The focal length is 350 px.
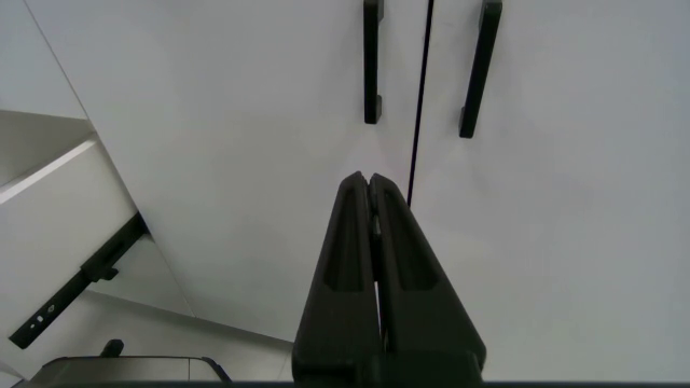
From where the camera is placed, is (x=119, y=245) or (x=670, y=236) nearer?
(x=670, y=236)

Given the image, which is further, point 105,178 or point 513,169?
point 105,178

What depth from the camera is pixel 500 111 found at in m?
0.261

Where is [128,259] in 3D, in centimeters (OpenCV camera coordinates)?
(-37.9, 10.8, 61.1)

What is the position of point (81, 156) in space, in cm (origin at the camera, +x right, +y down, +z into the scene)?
(-33.2, -5.3, 43.6)

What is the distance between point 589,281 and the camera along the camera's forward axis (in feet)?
1.115

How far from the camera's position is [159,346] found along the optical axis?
2.473ft

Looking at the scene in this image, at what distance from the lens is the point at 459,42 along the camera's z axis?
0.239 metres

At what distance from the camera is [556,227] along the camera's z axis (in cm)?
31.2

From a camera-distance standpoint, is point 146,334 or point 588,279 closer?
point 588,279

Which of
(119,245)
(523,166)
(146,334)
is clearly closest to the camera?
(523,166)

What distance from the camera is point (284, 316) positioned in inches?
22.94

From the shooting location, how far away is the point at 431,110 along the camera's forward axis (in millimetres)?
277

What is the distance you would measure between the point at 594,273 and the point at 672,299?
0.237ft

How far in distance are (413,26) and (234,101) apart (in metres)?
0.181

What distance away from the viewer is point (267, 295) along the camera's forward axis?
1.820 feet

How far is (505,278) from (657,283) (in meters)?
0.129

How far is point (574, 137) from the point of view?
0.257 m

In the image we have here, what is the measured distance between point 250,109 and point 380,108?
13.0cm

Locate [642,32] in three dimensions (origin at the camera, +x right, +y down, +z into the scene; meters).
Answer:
(0.181, -0.101, 0.207)

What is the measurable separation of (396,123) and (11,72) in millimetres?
443

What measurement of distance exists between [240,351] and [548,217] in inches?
26.00

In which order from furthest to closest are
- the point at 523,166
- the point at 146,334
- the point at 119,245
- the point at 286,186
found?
1. the point at 146,334
2. the point at 119,245
3. the point at 286,186
4. the point at 523,166
